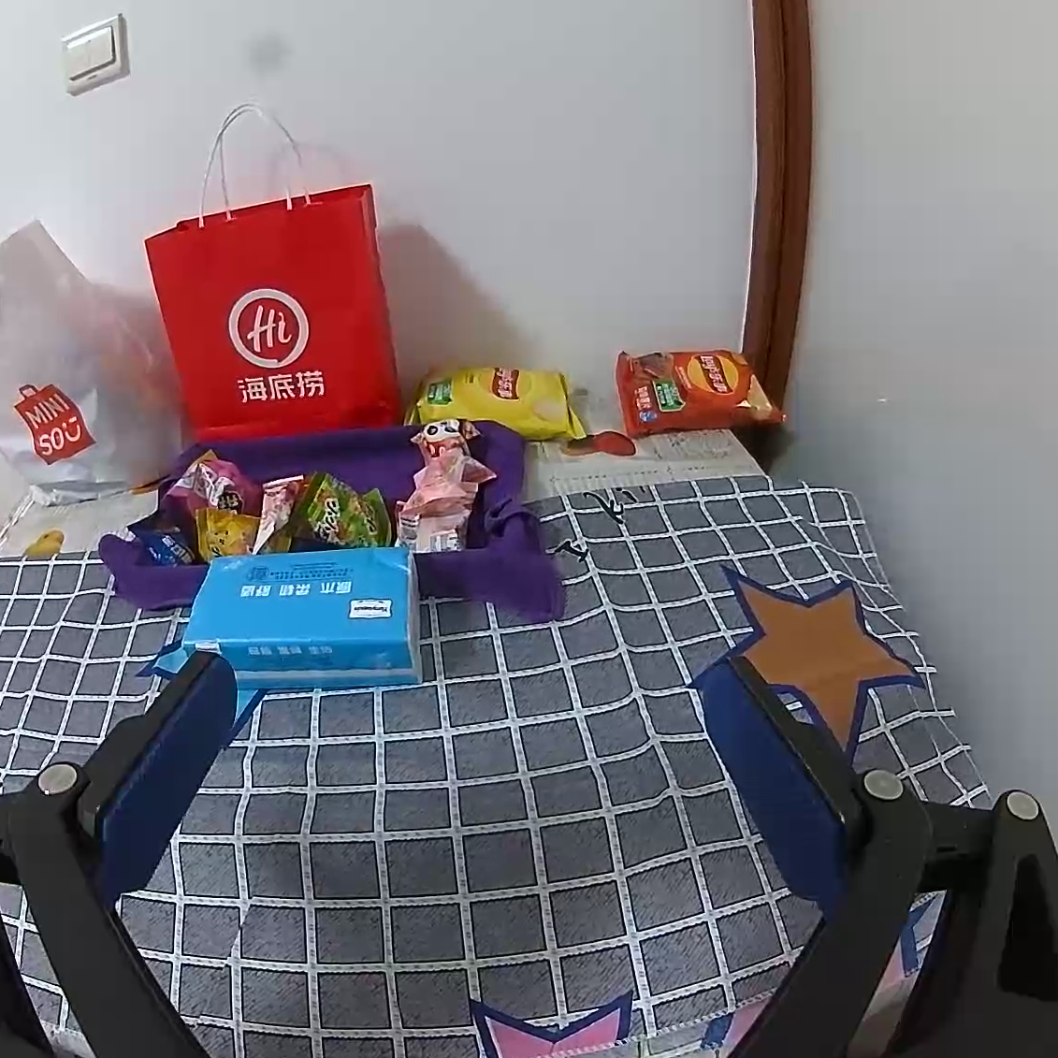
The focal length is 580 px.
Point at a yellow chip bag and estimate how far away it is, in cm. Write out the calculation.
Location: (502, 398)
Endpoints: (416, 398), (572, 408)
Size in the image = √((572 − 416)² + (408 − 398)²) = 156 px
Physical size ≈ 17.0 cm
Depth = focal length × physical size / size in the image = 580 × 17.0 / 156 = 63.2 cm
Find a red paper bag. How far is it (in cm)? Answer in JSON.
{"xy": [277, 320], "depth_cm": 52.4}
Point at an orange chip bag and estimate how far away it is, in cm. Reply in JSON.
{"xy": [694, 388], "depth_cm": 62.5}
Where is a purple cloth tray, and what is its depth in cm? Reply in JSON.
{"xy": [507, 571], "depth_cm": 42.1}
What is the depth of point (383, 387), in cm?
57.3
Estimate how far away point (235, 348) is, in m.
0.539
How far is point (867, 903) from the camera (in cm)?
4.3
